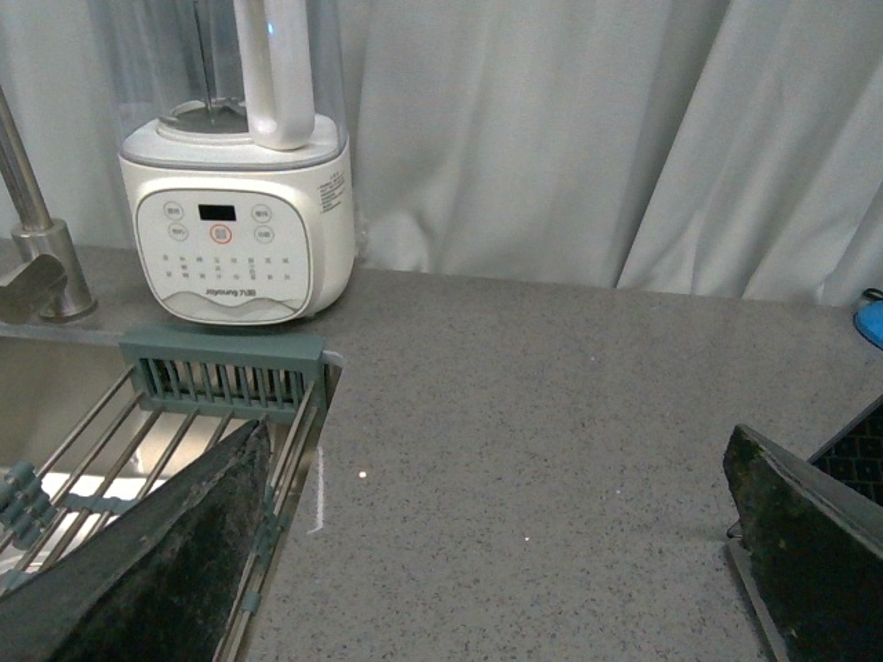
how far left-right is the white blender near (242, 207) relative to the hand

17.6 centimeters to the left.

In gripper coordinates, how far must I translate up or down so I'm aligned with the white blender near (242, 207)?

6.7 centimeters down.

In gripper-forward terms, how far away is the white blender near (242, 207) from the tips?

37.4 centimeters.

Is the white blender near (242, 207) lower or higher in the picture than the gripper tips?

Higher.

